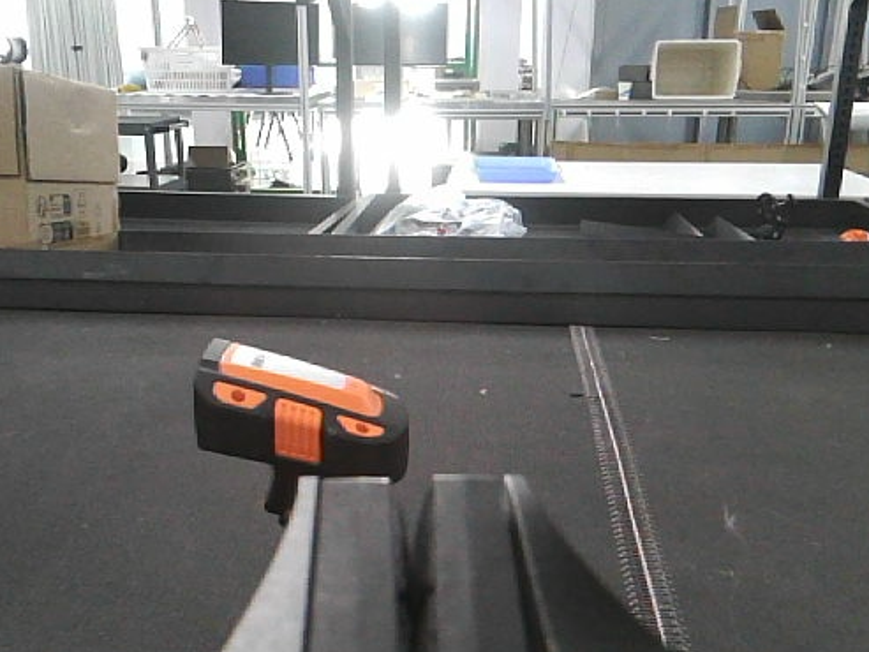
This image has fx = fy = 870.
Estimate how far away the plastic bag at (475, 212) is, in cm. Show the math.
True span ~ 27.6 cm
Opposite edges: (390, 211), (521, 214)
Span in the image = sqrt((521 - 390)**2 + (214 - 211)**2) = 131 px
Distance = focal length * true span / span in the image = 870 * 27.6 / 131 = 183.3 cm
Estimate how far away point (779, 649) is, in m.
0.49
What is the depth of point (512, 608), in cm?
9.1
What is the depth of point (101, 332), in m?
1.02
